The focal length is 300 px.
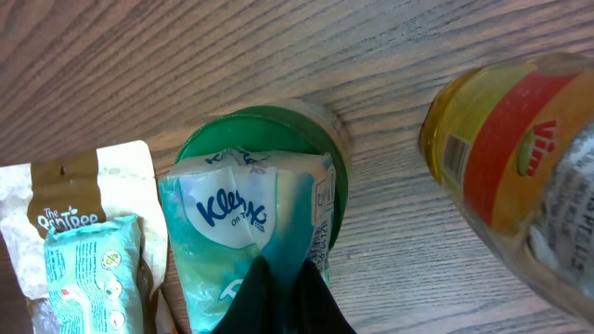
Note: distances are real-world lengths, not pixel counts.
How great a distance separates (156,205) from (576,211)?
22.6cm

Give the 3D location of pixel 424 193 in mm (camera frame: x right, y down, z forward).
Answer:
(77, 16, 177)

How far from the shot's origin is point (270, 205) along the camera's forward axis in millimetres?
79

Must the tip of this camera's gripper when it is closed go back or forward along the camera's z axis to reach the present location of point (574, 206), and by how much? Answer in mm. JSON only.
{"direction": "back", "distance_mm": 46}

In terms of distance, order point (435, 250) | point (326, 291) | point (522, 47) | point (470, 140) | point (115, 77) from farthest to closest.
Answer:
point (115, 77), point (435, 250), point (522, 47), point (470, 140), point (326, 291)

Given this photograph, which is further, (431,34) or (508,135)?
(431,34)

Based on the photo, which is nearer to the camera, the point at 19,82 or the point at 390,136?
the point at 390,136

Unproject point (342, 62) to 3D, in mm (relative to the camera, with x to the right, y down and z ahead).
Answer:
(27, -58, 170)

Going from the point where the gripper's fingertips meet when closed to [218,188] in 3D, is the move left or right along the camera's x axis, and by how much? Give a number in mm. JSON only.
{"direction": "left", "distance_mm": 20}

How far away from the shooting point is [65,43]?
0.684ft

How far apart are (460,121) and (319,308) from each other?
91 millimetres

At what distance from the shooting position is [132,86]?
0.671ft

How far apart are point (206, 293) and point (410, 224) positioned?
13.5cm

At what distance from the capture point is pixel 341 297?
206mm

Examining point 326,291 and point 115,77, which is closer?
point 326,291

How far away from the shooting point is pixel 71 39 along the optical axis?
207mm

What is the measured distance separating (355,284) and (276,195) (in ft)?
0.489

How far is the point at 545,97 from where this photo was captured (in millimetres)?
71

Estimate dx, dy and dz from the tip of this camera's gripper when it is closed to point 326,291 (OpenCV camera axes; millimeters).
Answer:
(8, -5, -23)

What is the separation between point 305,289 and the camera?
7.3 cm

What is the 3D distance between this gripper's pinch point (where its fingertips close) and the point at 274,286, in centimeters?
1.3

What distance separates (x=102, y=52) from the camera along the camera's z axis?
0.203m

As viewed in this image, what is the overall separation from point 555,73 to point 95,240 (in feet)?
0.824

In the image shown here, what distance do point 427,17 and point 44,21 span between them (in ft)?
0.823

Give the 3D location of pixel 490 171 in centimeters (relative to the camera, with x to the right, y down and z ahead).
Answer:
(5.2, 0.1, 8.0)

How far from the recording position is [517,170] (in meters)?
0.067

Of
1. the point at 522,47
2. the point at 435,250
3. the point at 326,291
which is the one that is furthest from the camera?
the point at 435,250
